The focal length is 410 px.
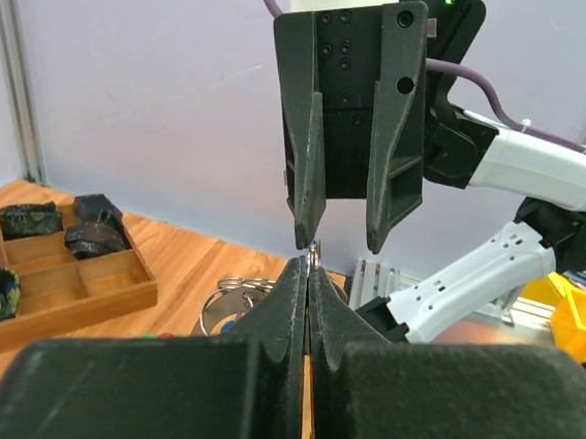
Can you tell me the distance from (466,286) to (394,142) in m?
0.34

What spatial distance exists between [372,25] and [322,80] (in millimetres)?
36

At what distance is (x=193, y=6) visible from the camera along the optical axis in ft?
2.19

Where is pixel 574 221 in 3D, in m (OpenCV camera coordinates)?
(0.301, 0.002, 0.416)

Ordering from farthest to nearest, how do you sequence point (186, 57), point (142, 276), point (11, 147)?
point (11, 147) > point (186, 57) > point (142, 276)

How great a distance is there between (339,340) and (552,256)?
0.45m

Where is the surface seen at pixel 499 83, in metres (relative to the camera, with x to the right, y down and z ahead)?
(0.318, -0.210, 0.605)

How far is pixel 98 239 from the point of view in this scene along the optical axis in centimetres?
62.0

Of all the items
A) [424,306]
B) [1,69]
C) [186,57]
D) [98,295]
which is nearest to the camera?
[424,306]

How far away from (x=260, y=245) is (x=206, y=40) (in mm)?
408

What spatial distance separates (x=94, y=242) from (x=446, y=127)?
53.1 centimetres

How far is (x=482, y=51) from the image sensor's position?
0.59 meters

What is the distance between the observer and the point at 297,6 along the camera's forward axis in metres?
0.22

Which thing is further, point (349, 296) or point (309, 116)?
point (349, 296)

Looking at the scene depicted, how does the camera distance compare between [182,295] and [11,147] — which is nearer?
[182,295]

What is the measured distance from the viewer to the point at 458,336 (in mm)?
694

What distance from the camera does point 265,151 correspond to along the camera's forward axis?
2.500ft

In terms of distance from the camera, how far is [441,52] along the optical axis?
28.1 cm

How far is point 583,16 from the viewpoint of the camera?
54.2cm

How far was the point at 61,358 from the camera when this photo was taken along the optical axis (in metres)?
0.03

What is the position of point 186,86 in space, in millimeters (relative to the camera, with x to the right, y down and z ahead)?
(-191, -240, 735)

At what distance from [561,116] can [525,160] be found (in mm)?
341

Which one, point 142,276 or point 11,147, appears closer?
point 142,276
